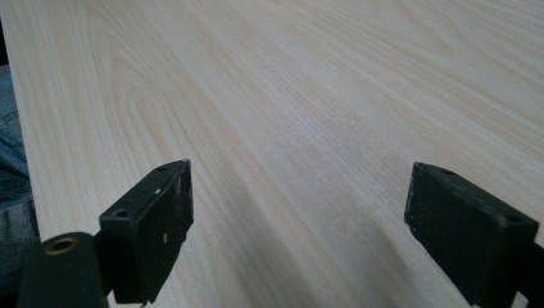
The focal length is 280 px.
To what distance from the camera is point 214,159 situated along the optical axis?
0.146 meters

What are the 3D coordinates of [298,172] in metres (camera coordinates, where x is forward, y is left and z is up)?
(0.138, -0.013, -0.009)

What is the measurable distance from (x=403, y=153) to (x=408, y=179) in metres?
0.014

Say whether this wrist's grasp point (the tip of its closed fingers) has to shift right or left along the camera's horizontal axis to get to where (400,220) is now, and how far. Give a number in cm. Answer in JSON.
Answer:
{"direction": "right", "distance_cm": 4.8}

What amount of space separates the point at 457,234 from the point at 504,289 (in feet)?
0.047

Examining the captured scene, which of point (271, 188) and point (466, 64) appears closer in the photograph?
point (271, 188)

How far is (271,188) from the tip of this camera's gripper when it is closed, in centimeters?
2.6

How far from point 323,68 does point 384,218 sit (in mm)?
97

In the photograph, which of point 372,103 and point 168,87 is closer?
point 372,103

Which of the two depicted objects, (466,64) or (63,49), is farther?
(63,49)

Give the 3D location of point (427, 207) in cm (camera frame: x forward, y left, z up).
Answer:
(8.3, -4.7, -1.6)

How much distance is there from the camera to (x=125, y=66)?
19.1cm

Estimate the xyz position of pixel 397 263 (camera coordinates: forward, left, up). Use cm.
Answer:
(11.3, -5.1, -4.5)

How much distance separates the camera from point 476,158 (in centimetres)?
13.4

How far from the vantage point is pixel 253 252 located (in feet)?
0.394

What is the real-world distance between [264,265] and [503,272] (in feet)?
0.263

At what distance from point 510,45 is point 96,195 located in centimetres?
25.2

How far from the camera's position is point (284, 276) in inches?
4.50

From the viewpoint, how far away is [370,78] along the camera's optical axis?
165 mm

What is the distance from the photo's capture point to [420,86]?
0.159m

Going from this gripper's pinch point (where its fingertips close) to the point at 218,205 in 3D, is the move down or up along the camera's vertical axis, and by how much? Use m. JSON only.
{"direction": "down", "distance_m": 0.018}

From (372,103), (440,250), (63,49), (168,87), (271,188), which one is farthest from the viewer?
(63,49)

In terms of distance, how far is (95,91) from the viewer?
18.0 cm

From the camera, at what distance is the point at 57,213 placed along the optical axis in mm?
138

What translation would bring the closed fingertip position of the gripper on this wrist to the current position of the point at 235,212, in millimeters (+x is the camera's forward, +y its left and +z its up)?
(18, 26, -21)

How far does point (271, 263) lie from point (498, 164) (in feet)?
0.381

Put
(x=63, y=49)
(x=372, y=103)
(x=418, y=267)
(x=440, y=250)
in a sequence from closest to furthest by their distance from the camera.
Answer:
(x=440, y=250) → (x=418, y=267) → (x=372, y=103) → (x=63, y=49)
